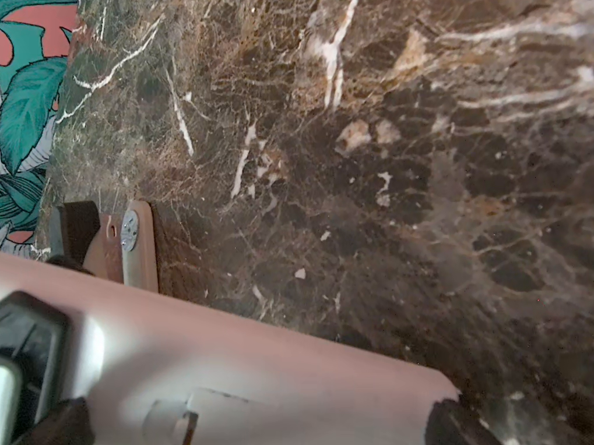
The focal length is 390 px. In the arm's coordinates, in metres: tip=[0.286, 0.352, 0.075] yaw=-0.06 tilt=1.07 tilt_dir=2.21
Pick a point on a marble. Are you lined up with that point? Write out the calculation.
Marble: pixel (445, 84)
Where the gripper would land if it went straight down: (264, 414)
Offset right in the picture ≈ 0.031 m
Offset up in the picture ≈ 0.093 m
Picture right, in the arm's axes = (cos(yaw), sin(yaw)) = (cos(-0.06), sin(-0.06)) = (0.998, -0.060)
Picture up, in the arm's axes = (-sin(yaw), cos(yaw)) = (0.060, 0.998)
Move = offset right × picture right + offset up × picture up = 0.031 × (0.998, -0.060) + 0.093 × (0.060, 0.998) = (0.037, 0.091) m
New position = tip + move = (0.286, 0.352) + (0.037, 0.091) = (0.323, 0.443) m
Distance to move = √(0.037² + 0.091²) = 0.098 m
Lined up (within 0.02 m)? 0.098 ≥ 0.02, so no
